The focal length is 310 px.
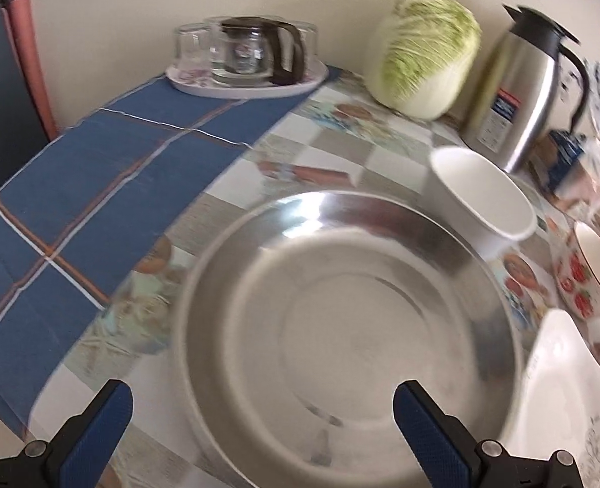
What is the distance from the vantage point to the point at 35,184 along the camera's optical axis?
0.26 metres

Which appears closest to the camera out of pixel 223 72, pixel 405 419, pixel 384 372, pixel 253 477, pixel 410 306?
pixel 405 419

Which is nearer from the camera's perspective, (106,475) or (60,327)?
(106,475)

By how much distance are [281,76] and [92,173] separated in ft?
0.95

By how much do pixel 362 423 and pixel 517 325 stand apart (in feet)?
0.58

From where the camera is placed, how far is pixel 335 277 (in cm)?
22.5

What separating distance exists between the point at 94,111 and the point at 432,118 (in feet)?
1.67

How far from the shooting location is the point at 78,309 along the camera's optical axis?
18.0 cm

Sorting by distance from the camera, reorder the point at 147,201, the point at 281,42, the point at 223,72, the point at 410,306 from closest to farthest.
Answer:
1. the point at 410,306
2. the point at 147,201
3. the point at 281,42
4. the point at 223,72

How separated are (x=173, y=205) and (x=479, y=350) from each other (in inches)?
10.91

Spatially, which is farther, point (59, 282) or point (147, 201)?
point (147, 201)

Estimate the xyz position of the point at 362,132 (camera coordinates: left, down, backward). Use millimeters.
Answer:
(-82, -143, -373)

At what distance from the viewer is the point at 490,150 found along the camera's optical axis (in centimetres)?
39.6

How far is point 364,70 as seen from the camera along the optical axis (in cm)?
40.6

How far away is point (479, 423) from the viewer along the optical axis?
0.504ft

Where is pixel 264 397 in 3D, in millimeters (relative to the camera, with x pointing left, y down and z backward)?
(19, 89, -164)

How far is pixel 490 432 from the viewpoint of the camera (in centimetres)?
14.0

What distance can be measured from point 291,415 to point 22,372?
194 millimetres

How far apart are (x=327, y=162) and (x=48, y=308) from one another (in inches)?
11.47

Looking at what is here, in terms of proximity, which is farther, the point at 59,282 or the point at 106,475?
the point at 59,282

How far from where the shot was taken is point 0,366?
135 millimetres

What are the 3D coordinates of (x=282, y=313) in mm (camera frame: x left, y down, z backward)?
(11, 46, -201)

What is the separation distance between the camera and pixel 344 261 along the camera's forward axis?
237mm
